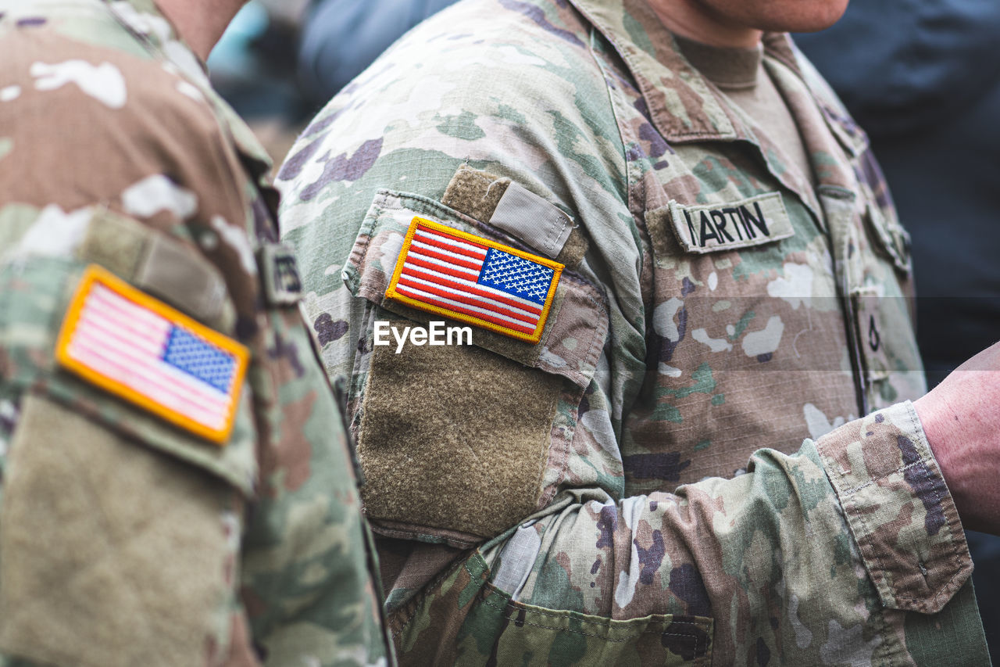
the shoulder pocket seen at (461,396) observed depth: 30 inches
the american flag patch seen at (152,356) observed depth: 21 inches
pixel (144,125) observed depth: 22 inches
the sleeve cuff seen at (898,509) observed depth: 30 inches
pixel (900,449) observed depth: 31 inches
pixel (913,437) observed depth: 31 inches
